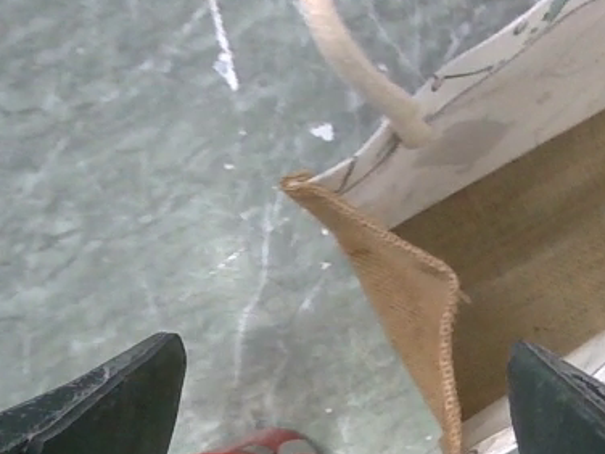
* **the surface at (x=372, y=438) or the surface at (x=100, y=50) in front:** surface at (x=372, y=438)
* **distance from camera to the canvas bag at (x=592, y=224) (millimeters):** 340
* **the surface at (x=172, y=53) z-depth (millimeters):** 424
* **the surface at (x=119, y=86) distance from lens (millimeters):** 428
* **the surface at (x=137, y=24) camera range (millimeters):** 433
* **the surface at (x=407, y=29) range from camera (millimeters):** 391
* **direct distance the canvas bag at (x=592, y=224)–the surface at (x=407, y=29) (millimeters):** 161
